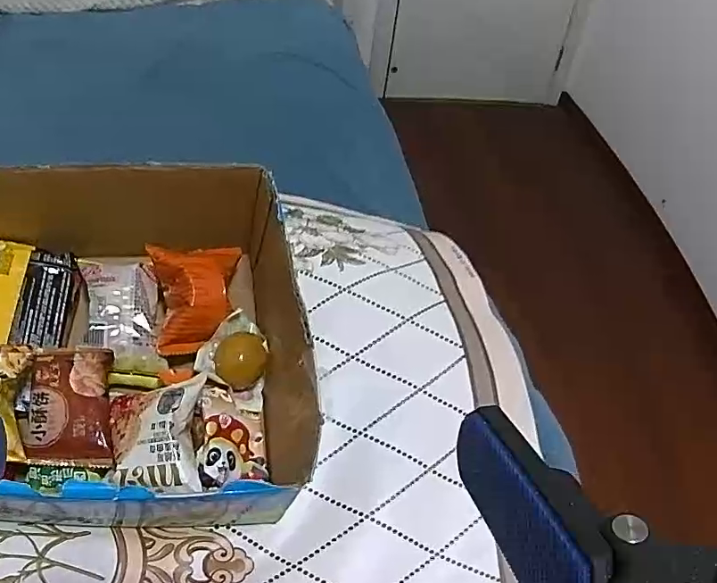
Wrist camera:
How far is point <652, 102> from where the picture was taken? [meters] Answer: 1.73m.
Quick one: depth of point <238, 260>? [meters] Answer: 0.49m.
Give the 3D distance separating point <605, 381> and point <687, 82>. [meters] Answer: 0.99m.
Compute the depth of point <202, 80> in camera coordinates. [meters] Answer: 1.49m.
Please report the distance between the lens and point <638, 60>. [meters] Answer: 1.74m.
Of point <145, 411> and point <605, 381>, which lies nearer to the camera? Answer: Point <145, 411>.
